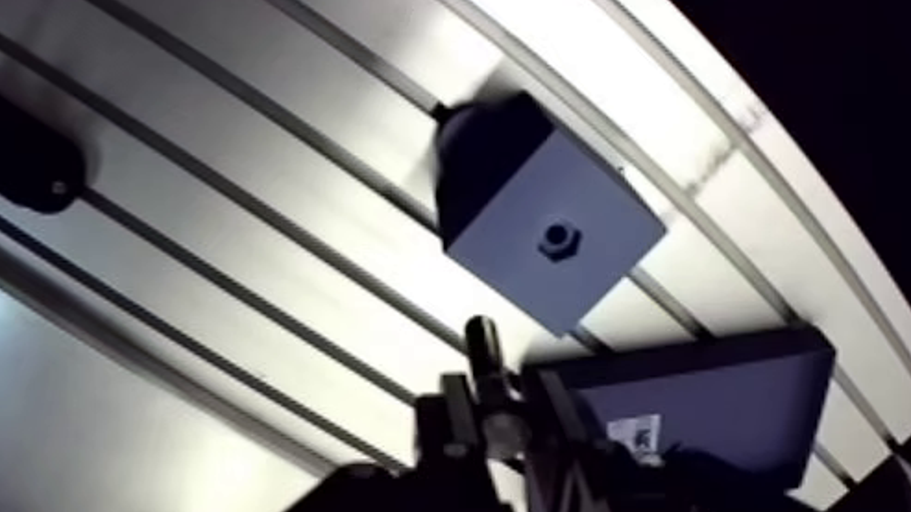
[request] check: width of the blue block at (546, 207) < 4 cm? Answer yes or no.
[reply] No
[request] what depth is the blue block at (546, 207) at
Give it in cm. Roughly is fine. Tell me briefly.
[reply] The depth at the blue block at (546, 207) is 30 cm.
